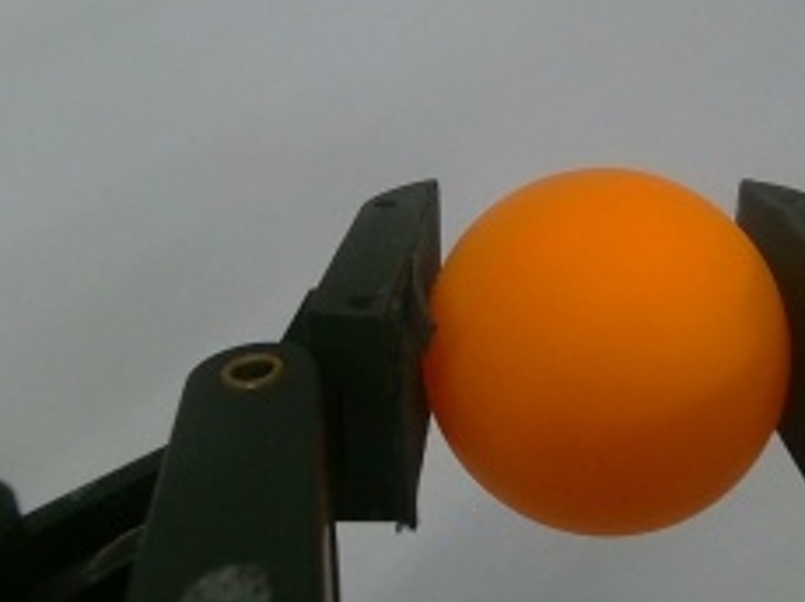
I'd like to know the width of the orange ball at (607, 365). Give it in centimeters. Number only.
4.1
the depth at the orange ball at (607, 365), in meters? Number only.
0.080
